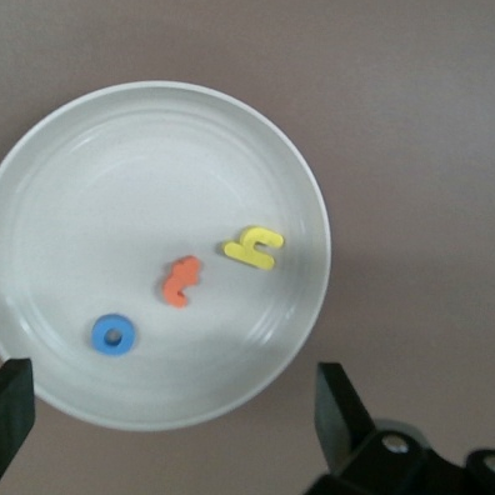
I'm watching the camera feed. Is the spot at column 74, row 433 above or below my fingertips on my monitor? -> Below
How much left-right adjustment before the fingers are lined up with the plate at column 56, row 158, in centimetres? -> Left by 7.3cm
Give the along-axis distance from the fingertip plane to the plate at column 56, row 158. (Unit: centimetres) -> 11.2cm
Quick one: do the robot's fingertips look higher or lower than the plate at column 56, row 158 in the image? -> Lower
